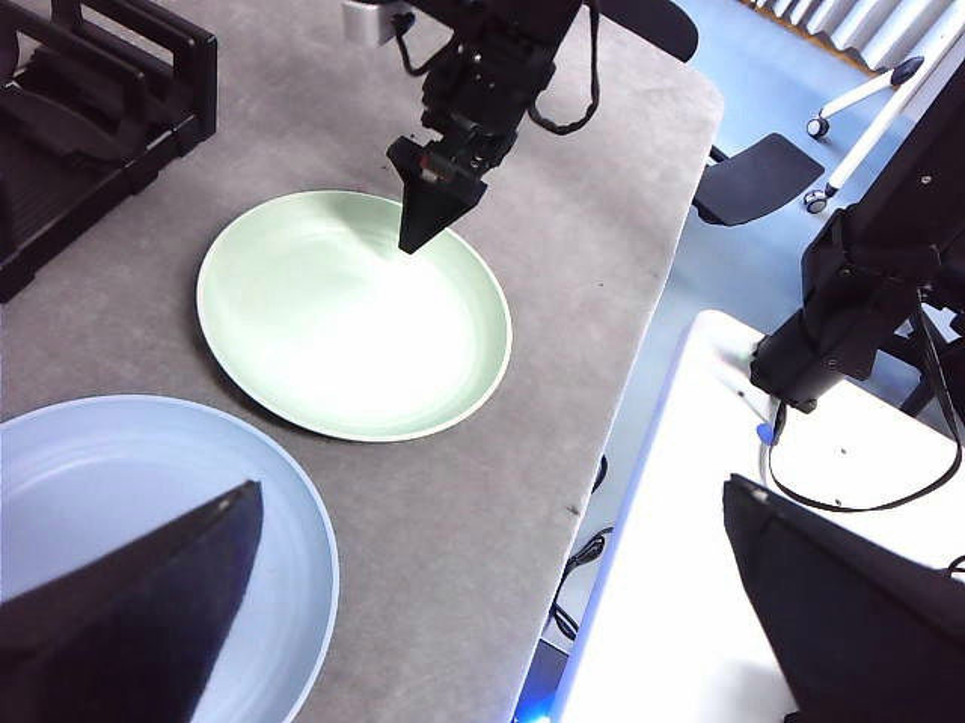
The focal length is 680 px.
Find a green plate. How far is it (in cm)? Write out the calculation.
Position in the image: (364, 339)
Endpoints: (214, 243), (494, 391)
Span in pixels = √((494 − 214)² + (391 − 243)²) = 317 px
True span ≈ 20.1 cm
Depth = focal length × true span ÷ span in pixels = 680 × 20.1 ÷ 317 = 43.1 cm
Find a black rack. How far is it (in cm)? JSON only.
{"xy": [98, 112], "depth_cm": 46.3}
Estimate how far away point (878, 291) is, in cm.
45.5
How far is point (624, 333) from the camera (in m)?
0.54
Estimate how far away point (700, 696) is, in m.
0.40
